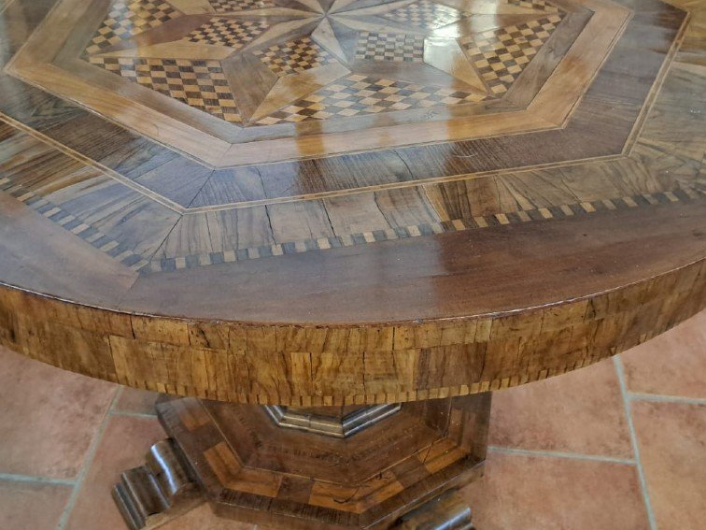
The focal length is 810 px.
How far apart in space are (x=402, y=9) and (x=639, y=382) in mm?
914

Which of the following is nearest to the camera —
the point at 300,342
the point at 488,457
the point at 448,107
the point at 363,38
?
the point at 300,342

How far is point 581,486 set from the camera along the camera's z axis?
1465 mm

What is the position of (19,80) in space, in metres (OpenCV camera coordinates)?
(-0.45, -0.25, 1.06)

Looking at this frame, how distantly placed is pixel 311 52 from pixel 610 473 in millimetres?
926

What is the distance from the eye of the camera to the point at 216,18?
1.30 meters

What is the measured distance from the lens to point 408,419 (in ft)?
4.69

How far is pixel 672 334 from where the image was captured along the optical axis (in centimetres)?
181

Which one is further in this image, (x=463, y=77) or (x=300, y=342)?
(x=463, y=77)

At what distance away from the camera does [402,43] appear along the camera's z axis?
121 cm

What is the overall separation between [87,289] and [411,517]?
2.58 feet

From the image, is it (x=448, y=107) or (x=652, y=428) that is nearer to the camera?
(x=448, y=107)

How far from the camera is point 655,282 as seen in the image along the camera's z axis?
0.74 meters

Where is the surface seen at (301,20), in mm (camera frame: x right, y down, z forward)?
(-84, -396, 1301)

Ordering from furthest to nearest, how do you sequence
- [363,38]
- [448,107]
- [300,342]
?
[363,38], [448,107], [300,342]

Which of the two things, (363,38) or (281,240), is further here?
(363,38)

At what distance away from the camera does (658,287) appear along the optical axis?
749mm

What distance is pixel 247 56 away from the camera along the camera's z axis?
117 centimetres

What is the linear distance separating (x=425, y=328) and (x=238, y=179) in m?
0.30

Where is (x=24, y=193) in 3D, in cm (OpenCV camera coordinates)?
(-34, -7, 83)

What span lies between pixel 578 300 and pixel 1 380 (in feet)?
4.33

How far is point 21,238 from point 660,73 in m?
0.84

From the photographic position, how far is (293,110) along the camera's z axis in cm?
102
